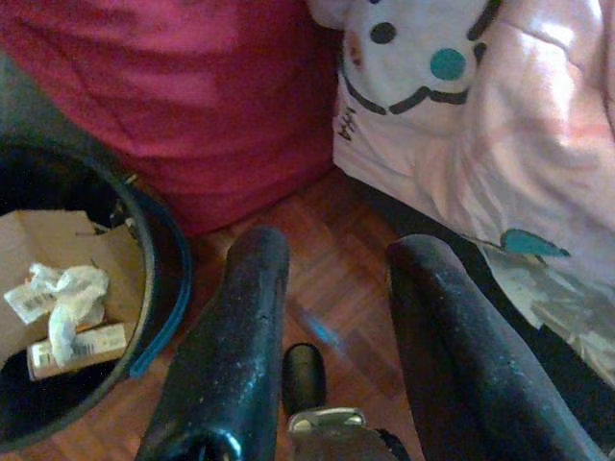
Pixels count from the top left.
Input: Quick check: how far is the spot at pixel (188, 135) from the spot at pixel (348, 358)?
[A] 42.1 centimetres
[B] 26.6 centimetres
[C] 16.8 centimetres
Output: A
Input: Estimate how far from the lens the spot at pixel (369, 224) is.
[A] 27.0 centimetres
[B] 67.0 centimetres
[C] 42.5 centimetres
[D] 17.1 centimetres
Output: B
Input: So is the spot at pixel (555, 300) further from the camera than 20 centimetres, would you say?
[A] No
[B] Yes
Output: B
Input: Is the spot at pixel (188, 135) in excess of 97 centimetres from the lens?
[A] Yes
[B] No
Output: B
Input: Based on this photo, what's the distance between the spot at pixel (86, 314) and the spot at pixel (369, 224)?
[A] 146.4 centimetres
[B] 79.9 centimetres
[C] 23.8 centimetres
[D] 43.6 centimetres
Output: D
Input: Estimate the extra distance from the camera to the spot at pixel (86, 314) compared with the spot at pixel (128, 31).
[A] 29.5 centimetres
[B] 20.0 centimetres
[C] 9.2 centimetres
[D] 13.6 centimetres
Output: B
